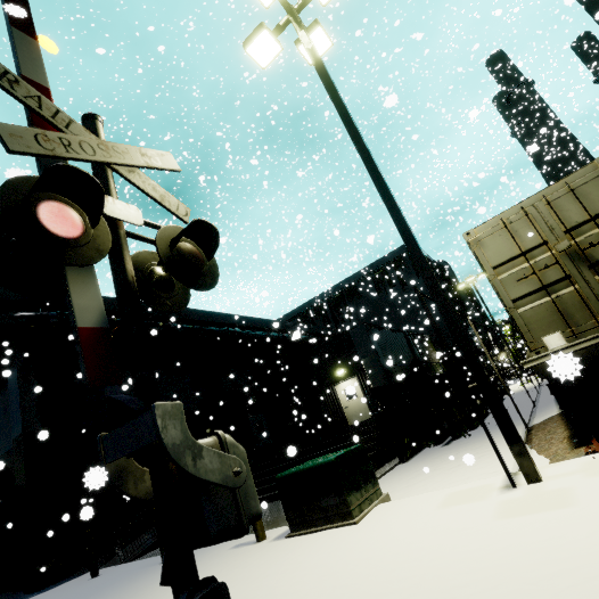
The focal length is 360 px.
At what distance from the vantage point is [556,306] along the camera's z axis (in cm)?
641

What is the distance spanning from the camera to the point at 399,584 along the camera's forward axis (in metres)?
3.19

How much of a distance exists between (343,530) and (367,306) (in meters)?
33.9

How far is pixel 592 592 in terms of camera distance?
2.23 m

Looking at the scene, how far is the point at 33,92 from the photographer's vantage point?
127 inches

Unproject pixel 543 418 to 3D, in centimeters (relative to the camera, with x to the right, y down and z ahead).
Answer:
(644, 318, 965)

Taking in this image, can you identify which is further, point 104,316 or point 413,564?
point 413,564

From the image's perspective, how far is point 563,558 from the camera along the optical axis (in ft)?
8.87

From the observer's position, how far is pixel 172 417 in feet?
8.04

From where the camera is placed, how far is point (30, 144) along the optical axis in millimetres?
2876

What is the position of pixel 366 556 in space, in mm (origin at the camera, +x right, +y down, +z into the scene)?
(771, 3000, 4128)

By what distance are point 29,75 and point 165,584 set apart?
14.8 feet

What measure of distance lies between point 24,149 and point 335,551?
5.50m

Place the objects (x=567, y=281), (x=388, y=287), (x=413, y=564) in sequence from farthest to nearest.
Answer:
(x=388, y=287), (x=567, y=281), (x=413, y=564)

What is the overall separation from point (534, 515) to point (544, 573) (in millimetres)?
1230

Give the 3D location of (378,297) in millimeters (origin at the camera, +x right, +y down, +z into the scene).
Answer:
(8189, -28, 38176)

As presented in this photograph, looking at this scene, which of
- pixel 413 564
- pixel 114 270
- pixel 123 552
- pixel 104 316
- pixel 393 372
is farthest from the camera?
pixel 393 372

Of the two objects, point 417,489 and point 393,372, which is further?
point 393,372

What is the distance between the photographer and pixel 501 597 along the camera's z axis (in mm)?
2484

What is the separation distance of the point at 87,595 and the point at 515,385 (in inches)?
1431

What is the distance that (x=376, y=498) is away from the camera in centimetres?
659

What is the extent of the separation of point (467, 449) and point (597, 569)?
317 inches

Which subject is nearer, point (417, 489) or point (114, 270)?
point (114, 270)
